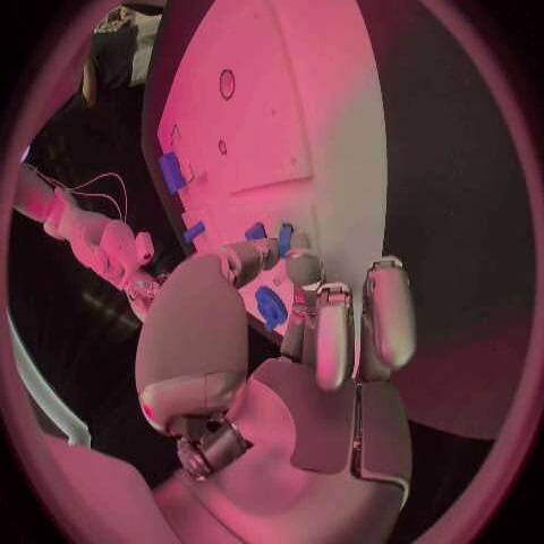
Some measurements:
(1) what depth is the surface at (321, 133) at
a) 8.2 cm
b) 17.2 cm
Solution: a
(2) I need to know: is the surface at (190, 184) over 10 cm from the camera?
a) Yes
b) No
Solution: a
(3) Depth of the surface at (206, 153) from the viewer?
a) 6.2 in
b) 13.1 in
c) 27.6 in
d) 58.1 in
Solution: a
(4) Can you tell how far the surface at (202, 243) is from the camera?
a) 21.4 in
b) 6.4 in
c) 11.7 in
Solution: c
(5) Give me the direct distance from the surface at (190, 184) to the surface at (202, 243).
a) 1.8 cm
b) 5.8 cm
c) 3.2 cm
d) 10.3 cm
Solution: d
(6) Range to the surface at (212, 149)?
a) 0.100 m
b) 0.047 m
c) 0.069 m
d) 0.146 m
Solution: d
